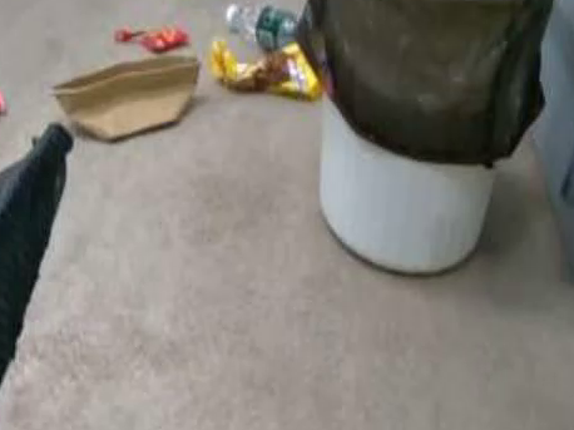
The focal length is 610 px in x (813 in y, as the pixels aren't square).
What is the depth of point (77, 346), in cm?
56.5
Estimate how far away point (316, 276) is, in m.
0.66
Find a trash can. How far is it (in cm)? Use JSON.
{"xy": [430, 0], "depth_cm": 53.8}
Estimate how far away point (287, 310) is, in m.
0.62
